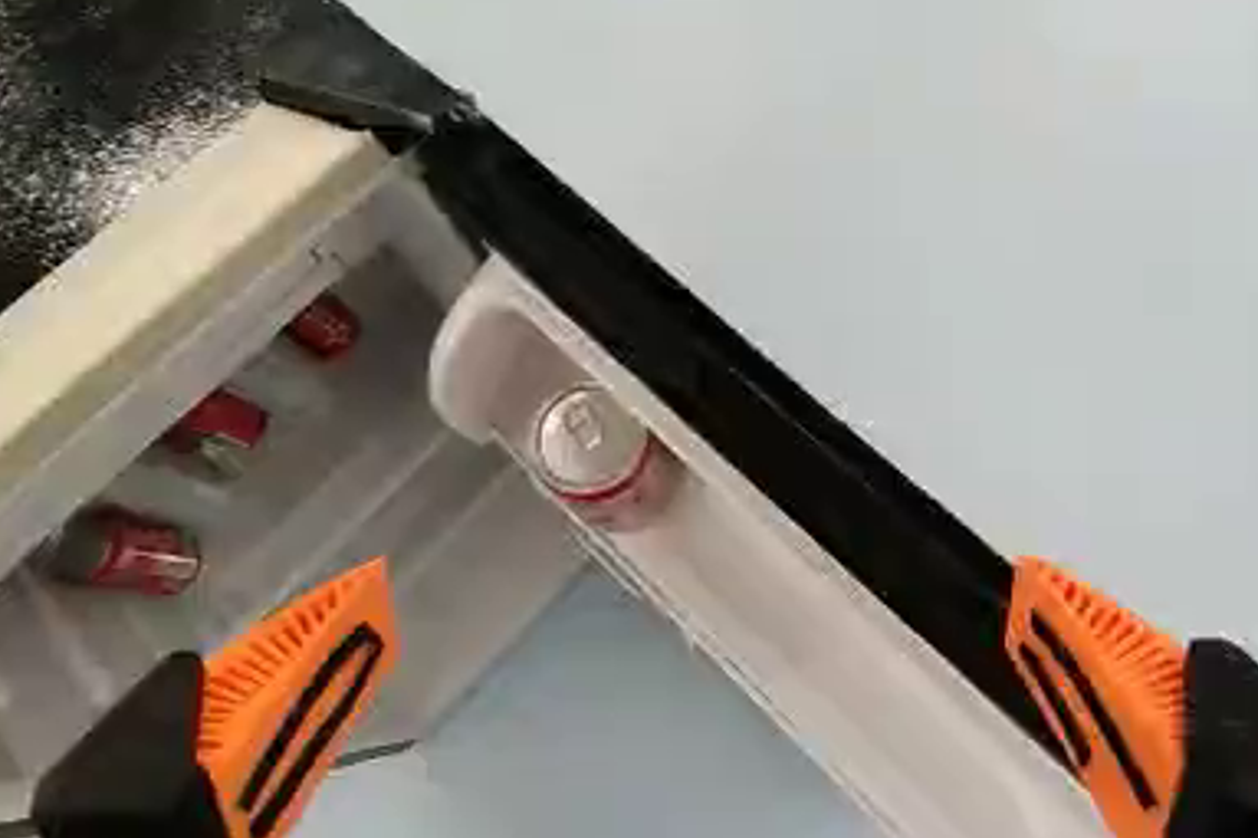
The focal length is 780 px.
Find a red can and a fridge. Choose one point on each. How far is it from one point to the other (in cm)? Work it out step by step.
Red can: pixel (113, 550), depth: about 57.8 cm
Fridge: pixel (192, 248), depth: about 30.9 cm
Difference in the image plane: about 29.0 cm
Depth difference = 57.8 - 30.9 = 26.9 cm
Straight-line distance = sqrt(difference in the image plane^2 + depth difference^2) = sqrt(29.0^2 + 26.9^2) = 39.6 cm
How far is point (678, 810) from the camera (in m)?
0.952
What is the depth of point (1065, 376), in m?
1.093
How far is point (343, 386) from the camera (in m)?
0.703
